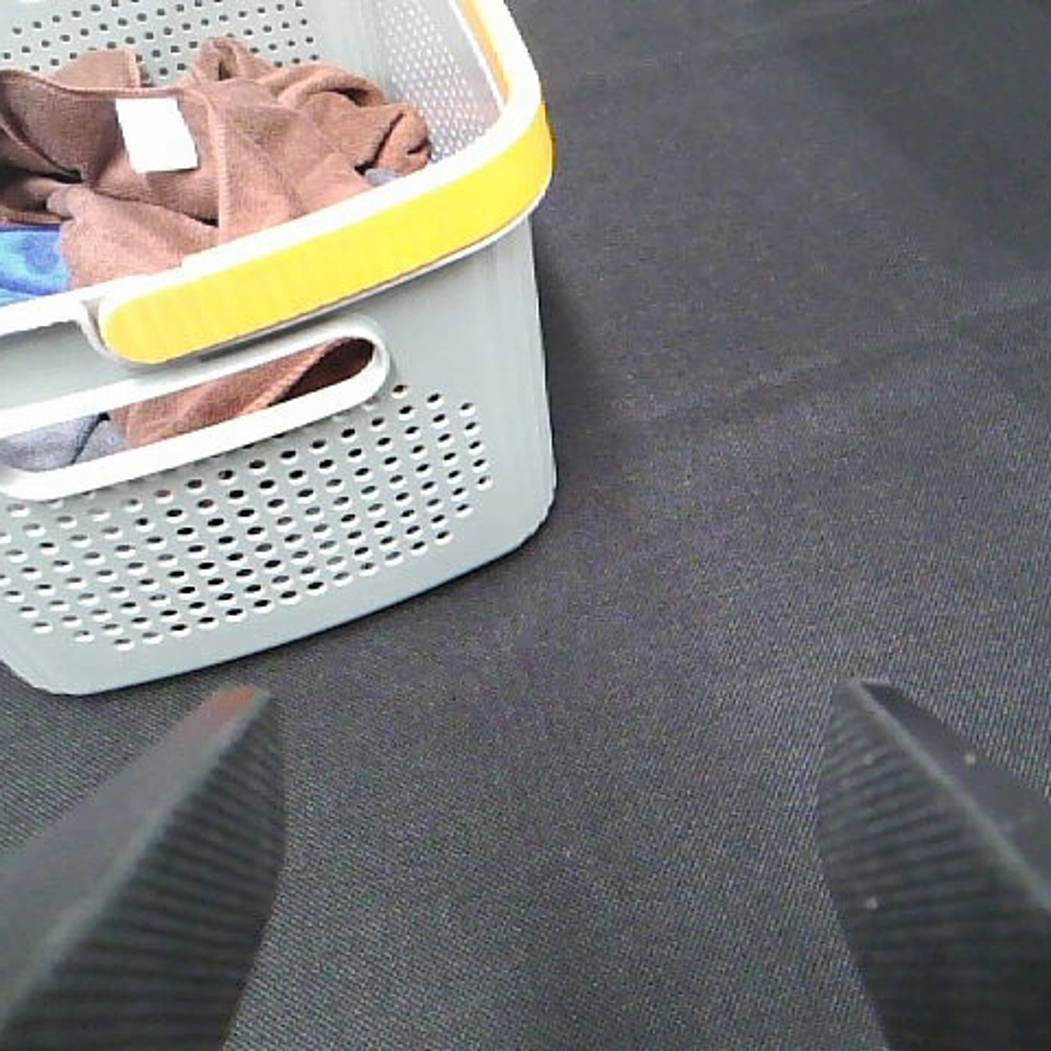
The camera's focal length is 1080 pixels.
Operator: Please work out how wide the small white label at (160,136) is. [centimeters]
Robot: 2.7 centimeters
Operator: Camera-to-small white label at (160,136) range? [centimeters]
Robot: 46.8 centimeters
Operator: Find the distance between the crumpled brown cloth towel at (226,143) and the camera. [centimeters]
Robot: 46.4 centimeters
